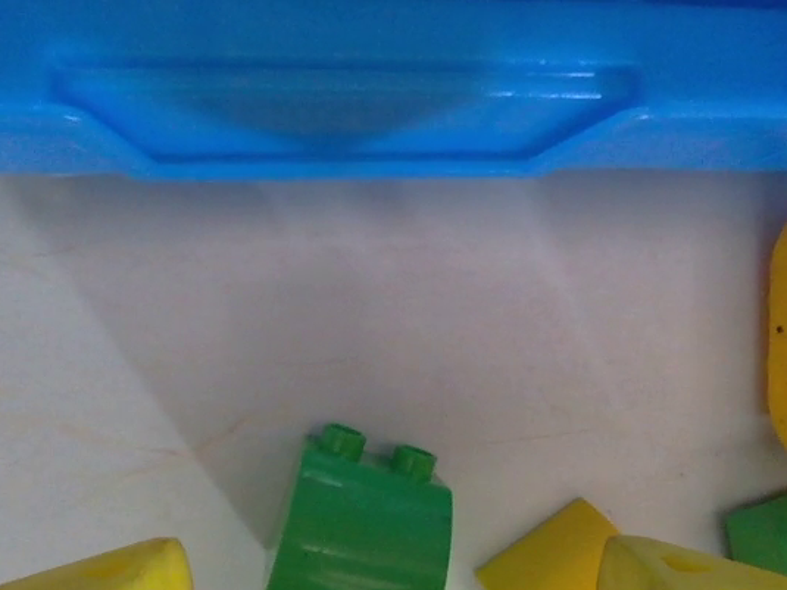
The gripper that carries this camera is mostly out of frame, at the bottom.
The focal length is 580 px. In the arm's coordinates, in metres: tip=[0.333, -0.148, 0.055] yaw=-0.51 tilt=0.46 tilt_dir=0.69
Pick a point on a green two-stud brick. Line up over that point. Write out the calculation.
Green two-stud brick: at (356, 546)
Spot straight below the gripper: (383, 543)
Offset right in the image ≈ -0.005 m
Offset up in the image ≈ -0.001 m
Image right, in the arm's axes = (cos(yaw), sin(yaw)) = (cos(-0.51), sin(-0.51)) = (0.873, -0.488)
Image up, in the arm's axes = (-sin(yaw), cos(yaw)) = (0.488, 0.873)
Move = offset right × image right + offset up × image up = -0.005 × (0.873, -0.488) + (-0.001) × (0.488, 0.873) = (-0.005, 0.002) m
New position = tip + move = (0.333, -0.148) + (-0.005, 0.002) = (0.328, -0.146) m
Length of the move = √((-0.005)² + 0.002²) = 0.005 m
Lined up before moving (within 0.02 m)? 0.005 < 0.02, so yes
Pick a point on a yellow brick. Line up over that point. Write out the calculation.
Yellow brick: at (553, 565)
Spot straight below the gripper: (383, 543)
Offset right in the image ≈ 0.041 m
Offset up in the image ≈ -0.014 m
Image right, in the arm's axes = (cos(yaw), sin(yaw)) = (cos(-0.51), sin(-0.51)) = (0.873, -0.488)
Image up, in the arm's axes = (-sin(yaw), cos(yaw)) = (0.488, 0.873)
Move = offset right × image right + offset up × image up = 0.041 × (0.873, -0.488) + (-0.014) × (0.488, 0.873) = (0.029, -0.032) m
New position = tip + move = (0.333, -0.148) + (0.029, -0.032) = (0.362, -0.180) m
Length of the move = √(0.029² + (-0.032)²) = 0.043 m
Lined up before moving (within 0.02 m)? 0.043 ≥ 0.02, so no
